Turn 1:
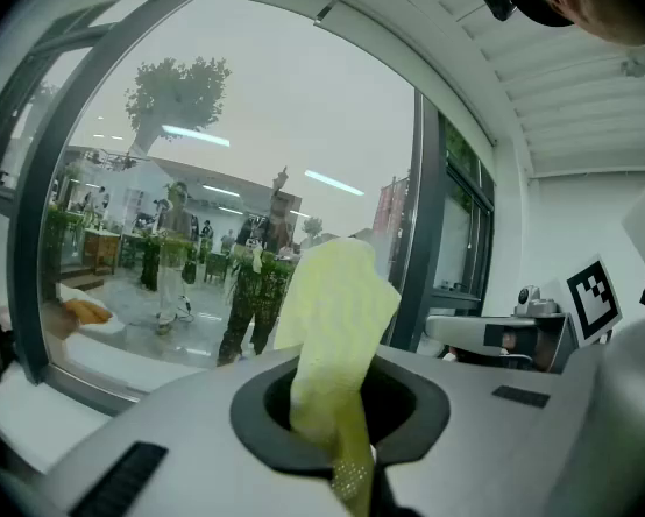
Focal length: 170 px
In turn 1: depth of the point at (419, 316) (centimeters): 71.5
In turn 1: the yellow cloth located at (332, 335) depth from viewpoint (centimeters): 9.2
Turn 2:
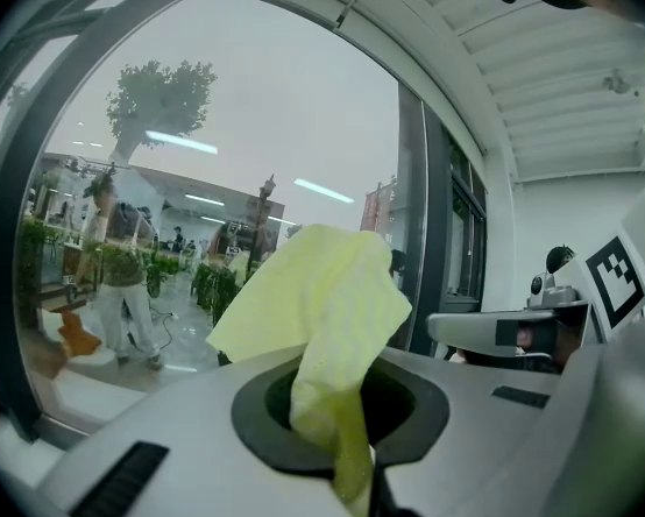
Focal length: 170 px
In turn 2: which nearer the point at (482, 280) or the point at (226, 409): point at (226, 409)
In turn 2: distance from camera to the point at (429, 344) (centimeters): 69.5
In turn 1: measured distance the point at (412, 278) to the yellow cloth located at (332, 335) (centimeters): 80.9
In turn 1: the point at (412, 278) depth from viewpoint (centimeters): 77.9
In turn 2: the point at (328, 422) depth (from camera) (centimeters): 8.1
